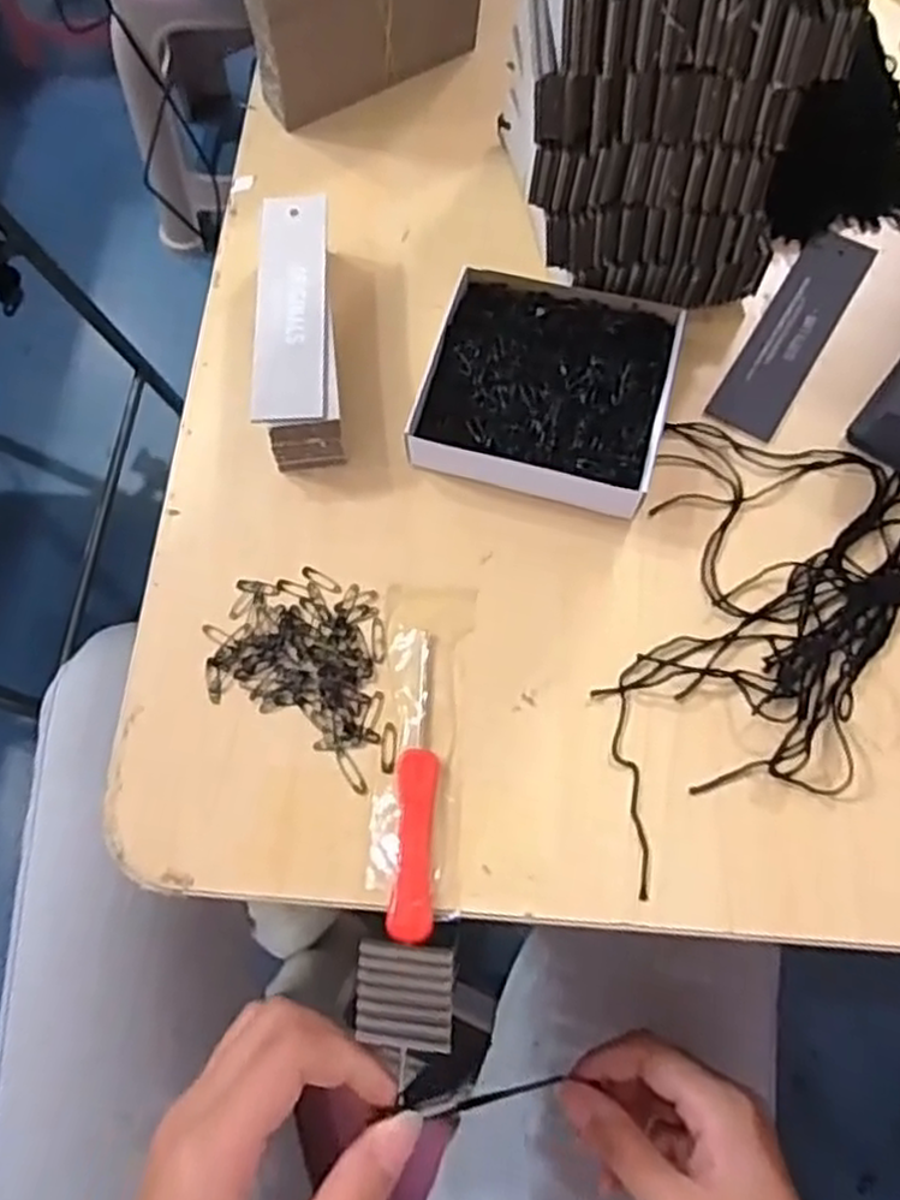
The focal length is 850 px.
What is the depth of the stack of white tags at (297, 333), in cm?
40.3
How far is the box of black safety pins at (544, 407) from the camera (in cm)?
38.7
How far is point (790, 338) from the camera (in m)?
0.41
